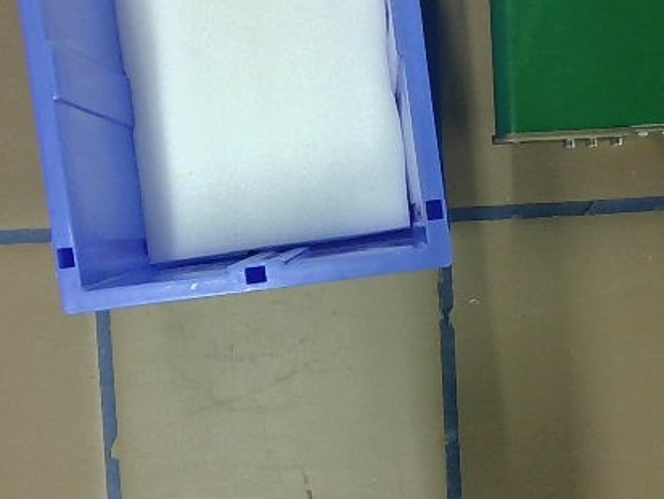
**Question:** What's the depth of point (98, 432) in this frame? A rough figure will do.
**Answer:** I'd estimate 54 cm.

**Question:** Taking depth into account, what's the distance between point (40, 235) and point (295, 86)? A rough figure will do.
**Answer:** Looks like 21 cm.

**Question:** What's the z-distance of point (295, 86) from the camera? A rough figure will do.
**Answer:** I'd say 48 cm.

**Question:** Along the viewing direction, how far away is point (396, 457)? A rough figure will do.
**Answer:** 52 cm, roughly.

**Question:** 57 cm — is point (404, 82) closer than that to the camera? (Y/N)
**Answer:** Y

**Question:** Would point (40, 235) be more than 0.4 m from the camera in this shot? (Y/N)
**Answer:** Y

